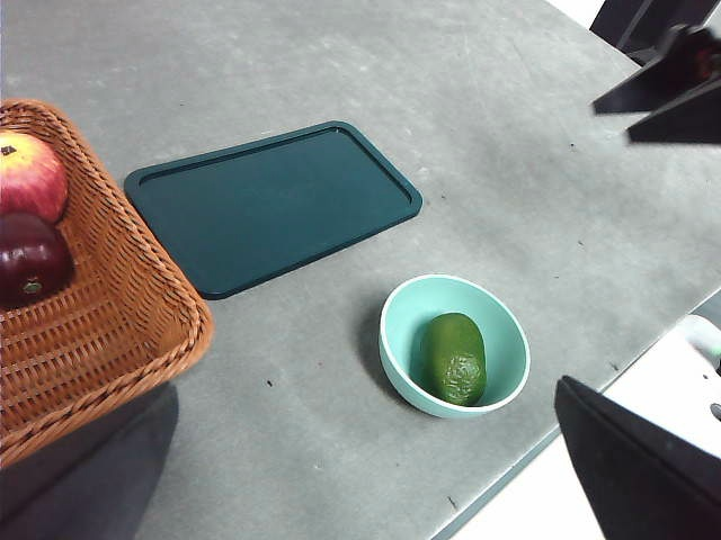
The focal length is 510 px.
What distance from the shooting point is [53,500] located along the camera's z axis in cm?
8.1

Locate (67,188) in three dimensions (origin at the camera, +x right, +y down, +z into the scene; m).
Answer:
(-0.238, -0.065, 0.405)

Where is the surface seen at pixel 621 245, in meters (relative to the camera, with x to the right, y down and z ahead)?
(0.291, -0.028, 0.592)

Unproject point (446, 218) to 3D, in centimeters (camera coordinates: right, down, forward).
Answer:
(8.4, -5.6, 55.0)

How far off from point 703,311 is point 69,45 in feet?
2.51

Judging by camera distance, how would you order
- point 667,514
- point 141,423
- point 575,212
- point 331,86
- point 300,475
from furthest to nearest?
1. point 331,86
2. point 575,212
3. point 300,475
4. point 141,423
5. point 667,514

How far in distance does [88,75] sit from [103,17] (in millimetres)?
126

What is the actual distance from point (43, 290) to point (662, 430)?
0.39m

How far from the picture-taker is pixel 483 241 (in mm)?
542

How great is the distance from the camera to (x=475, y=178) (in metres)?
0.61

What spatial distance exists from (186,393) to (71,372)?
76 mm

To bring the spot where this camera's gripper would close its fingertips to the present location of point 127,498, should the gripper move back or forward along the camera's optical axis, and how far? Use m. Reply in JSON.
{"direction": "back", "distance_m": 0.022}

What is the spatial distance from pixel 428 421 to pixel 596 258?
0.972 ft

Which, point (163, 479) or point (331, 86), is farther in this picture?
point (331, 86)

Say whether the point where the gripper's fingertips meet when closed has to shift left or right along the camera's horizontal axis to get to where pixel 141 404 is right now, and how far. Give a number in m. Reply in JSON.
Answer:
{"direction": "left", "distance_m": 0.048}

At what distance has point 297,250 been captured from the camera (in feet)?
1.54

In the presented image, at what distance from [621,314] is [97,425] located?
0.53 m

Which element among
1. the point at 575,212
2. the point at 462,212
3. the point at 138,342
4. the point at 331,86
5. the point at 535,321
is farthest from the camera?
the point at 331,86

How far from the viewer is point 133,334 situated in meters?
0.38

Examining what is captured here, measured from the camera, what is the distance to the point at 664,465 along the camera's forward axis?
0.271 ft

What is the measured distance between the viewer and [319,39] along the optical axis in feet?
2.37

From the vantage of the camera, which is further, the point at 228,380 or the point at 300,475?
the point at 228,380

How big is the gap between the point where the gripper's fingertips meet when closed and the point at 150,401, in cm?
4.9

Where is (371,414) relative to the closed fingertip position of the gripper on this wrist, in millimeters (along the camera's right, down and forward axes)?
(1, 81, 268)

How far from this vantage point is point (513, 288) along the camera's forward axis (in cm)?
51.0

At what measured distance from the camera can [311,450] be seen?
0.36 m

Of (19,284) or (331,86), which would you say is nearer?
(19,284)
